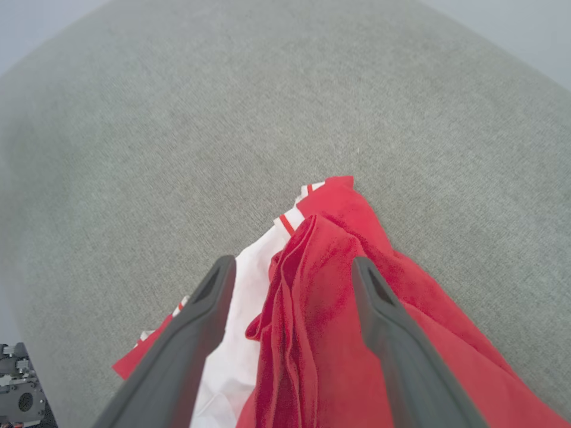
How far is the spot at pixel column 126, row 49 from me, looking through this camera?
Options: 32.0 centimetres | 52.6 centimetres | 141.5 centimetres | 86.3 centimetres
32.0 centimetres
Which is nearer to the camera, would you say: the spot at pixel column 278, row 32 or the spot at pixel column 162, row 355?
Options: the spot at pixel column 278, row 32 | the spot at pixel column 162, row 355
the spot at pixel column 162, row 355
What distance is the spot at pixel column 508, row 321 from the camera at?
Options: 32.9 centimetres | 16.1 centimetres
16.1 centimetres
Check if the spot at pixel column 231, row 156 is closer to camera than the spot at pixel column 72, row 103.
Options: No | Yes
Yes
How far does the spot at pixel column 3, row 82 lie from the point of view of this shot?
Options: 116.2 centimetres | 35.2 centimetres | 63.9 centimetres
35.2 centimetres
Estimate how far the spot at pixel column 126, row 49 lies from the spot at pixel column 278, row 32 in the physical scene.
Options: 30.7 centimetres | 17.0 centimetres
17.0 centimetres
